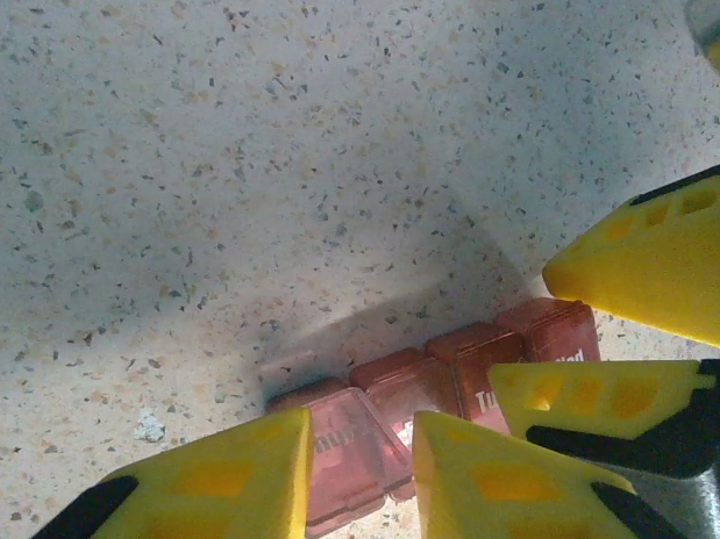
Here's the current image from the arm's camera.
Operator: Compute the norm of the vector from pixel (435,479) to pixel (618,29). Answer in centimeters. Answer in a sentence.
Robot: Pixel (618,29) lies at a distance from pixel (435,479) of about 18.9cm.
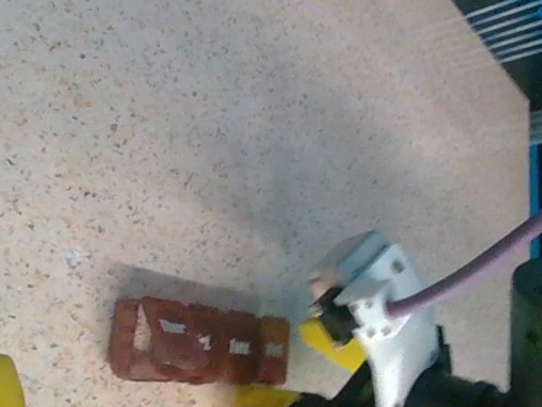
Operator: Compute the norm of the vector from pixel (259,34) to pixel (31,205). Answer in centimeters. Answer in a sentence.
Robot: Pixel (31,205) lies at a distance from pixel (259,34) of about 20.5cm.
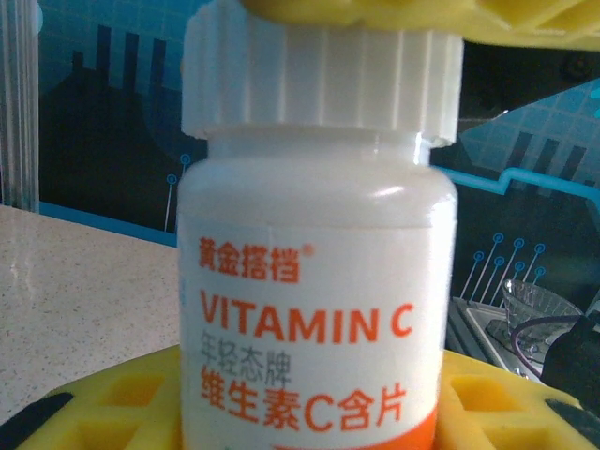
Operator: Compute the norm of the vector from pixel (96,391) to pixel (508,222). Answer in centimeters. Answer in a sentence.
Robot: Pixel (508,222) lies at a distance from pixel (96,391) of about 65.6cm.
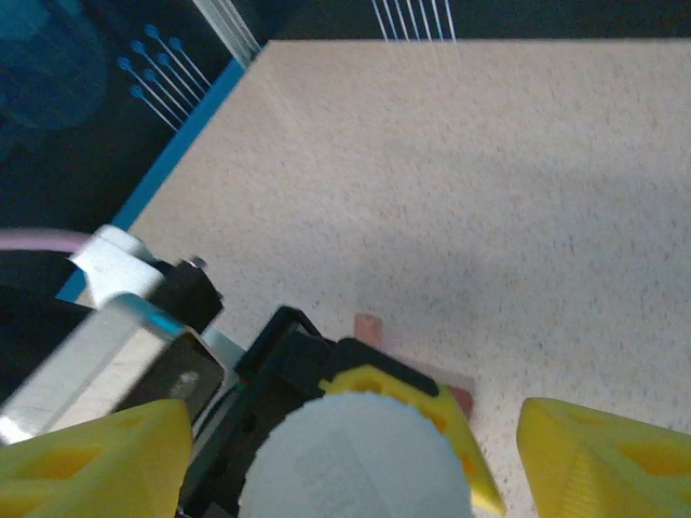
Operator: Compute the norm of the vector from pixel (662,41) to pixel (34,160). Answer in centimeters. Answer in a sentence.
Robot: Pixel (34,160) lies at a distance from pixel (662,41) of about 81.0cm.
